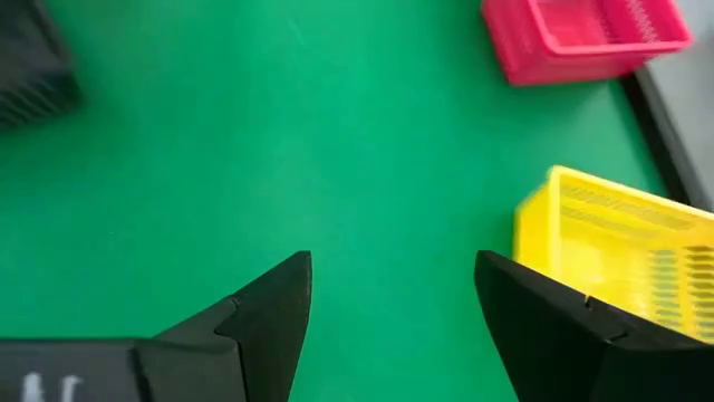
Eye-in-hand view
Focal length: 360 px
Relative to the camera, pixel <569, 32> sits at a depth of 347 millimetres.
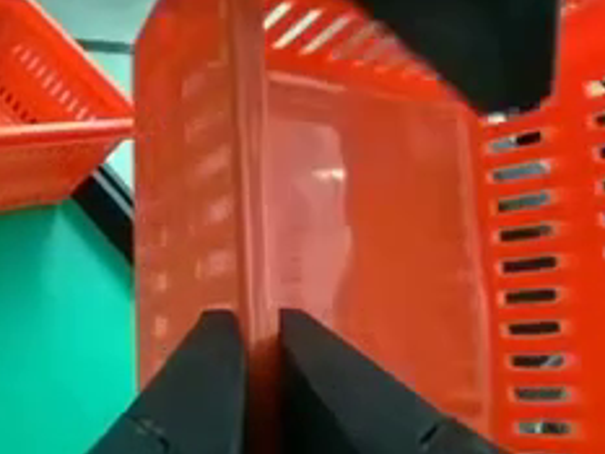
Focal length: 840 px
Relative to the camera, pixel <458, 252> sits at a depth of 204 millimetres.
